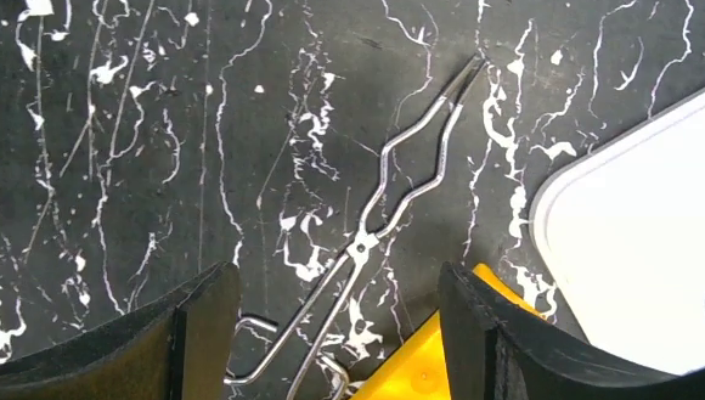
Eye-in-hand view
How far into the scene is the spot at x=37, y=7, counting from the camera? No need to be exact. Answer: 28 cm
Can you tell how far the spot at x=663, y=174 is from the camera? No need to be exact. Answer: 27 cm
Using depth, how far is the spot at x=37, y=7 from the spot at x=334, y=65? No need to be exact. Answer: 16 cm
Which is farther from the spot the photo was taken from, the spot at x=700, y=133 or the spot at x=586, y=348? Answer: the spot at x=700, y=133
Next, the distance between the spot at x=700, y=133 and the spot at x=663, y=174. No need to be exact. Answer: 3 cm
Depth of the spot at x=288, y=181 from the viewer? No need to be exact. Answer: 29 cm
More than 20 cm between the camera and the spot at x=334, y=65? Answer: yep
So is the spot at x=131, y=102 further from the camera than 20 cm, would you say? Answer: yep
